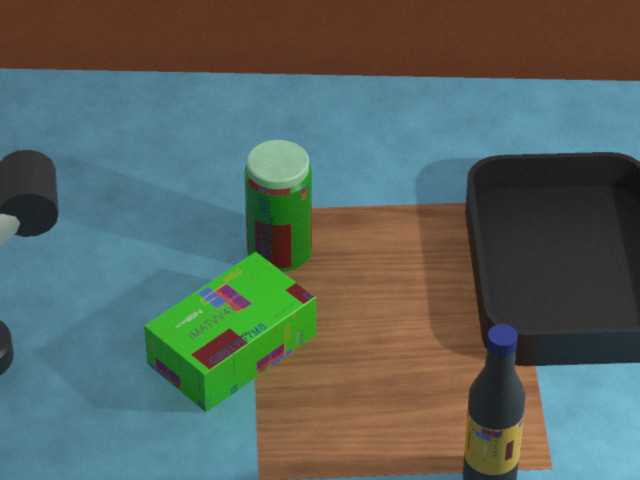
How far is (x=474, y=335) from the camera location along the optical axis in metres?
2.403

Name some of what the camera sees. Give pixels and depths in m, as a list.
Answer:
- box (230, 331): 2.318 m
- bottle (495, 412): 2.133 m

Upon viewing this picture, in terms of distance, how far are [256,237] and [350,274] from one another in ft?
0.413

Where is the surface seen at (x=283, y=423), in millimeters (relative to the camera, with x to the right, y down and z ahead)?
(-41, 208, 2307)

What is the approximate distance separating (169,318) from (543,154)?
0.538m

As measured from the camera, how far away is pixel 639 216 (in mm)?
2542

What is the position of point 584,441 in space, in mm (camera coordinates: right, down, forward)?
(297, 226, 2289)

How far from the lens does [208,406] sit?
231.4cm

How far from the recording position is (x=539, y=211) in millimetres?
2548

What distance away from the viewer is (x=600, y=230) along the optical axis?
252.4 cm

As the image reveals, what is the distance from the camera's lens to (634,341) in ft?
7.696

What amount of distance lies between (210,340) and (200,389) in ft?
0.186

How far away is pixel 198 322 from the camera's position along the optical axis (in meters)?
2.328

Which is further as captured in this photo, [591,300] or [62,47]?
[62,47]

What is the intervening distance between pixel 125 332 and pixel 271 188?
0.244 metres

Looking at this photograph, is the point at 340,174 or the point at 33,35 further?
the point at 33,35

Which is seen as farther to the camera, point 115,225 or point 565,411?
point 115,225

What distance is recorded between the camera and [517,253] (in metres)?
2.496
